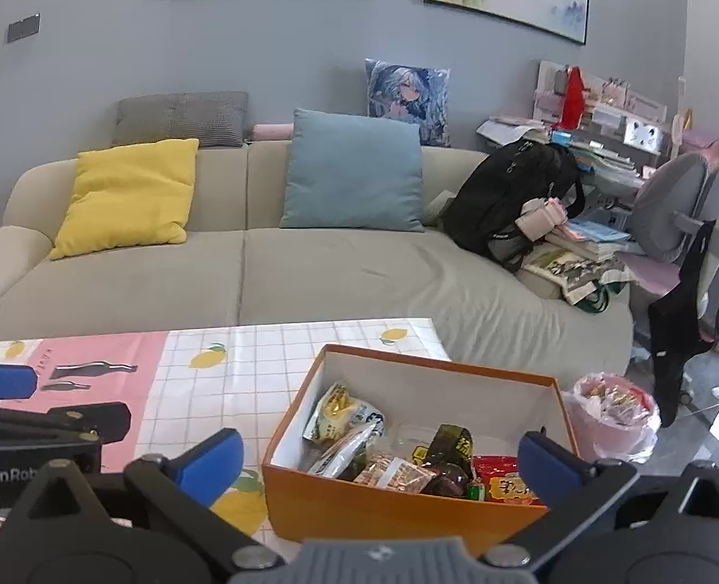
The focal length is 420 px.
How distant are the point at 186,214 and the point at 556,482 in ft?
4.334

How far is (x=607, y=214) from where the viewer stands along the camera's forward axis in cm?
131.7

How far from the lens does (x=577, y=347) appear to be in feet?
3.345

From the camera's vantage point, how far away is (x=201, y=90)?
145.7cm

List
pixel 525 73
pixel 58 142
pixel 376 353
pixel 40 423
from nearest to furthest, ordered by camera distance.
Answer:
pixel 40 423 < pixel 376 353 < pixel 58 142 < pixel 525 73

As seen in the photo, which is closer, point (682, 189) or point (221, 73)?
point (682, 189)

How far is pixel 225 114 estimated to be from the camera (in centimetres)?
143.3

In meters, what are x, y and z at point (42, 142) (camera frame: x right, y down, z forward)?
(-1.330, -0.661, 1.358)

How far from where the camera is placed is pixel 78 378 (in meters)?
0.617

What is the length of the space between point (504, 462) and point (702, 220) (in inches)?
46.29

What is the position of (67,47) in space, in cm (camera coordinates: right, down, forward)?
(-121.3, -104.8, 125.0)

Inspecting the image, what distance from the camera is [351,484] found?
0.340 m

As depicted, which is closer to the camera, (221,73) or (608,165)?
(608,165)

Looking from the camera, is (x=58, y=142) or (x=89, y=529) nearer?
(x=89, y=529)

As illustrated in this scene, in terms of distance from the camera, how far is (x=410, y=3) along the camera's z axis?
145.0 centimetres

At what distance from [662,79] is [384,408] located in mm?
2394

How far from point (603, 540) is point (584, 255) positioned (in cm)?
120.7

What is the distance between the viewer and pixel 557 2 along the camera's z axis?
1483 millimetres

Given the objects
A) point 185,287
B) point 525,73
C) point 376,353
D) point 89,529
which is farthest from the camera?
point 525,73

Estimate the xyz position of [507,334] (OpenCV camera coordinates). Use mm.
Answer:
(353, 98, 981)

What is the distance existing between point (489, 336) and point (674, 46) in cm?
221.5

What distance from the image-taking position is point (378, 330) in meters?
0.830

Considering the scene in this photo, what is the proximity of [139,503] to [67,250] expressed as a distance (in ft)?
4.392
